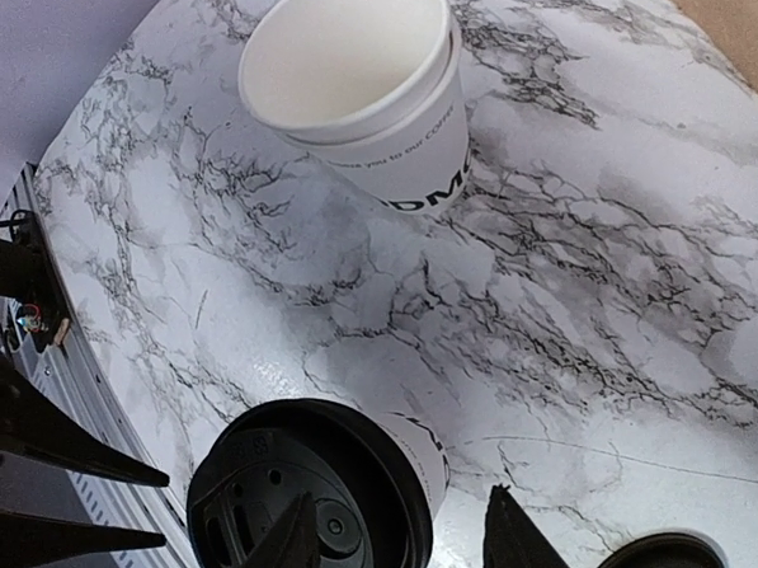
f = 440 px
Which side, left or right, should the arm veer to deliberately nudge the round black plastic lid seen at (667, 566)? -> right
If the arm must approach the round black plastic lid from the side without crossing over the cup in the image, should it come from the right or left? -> right
